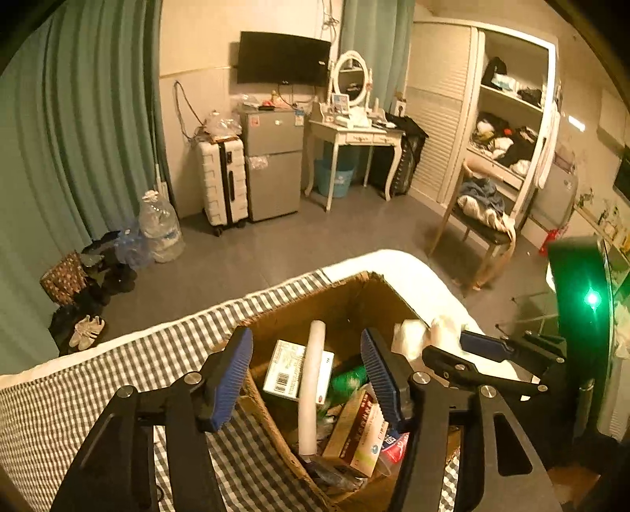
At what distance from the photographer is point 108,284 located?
108.0 centimetres

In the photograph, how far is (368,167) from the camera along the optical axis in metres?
2.093

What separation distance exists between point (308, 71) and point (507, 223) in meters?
1.646

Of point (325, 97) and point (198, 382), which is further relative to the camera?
point (325, 97)

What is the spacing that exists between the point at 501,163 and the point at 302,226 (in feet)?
5.533

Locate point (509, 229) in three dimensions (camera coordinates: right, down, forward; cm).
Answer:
(104.9, -19.3, 90.9)

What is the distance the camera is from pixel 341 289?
12.58 inches

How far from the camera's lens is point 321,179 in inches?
73.26

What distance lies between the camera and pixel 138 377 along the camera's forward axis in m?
0.313

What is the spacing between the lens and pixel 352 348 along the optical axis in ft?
1.231

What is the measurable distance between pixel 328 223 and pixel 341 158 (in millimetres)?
593

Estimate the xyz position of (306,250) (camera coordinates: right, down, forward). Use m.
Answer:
(-0.004, -0.105, 1.506)

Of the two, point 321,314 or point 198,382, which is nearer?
point 198,382

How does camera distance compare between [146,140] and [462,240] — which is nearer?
[146,140]

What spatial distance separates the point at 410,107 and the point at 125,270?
103.04 inches

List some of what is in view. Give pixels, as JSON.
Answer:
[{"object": "bar code", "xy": [281, 383]}, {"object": "long white tube", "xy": [310, 394]}]

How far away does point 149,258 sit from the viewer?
1.279 metres

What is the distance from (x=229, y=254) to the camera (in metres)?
1.426
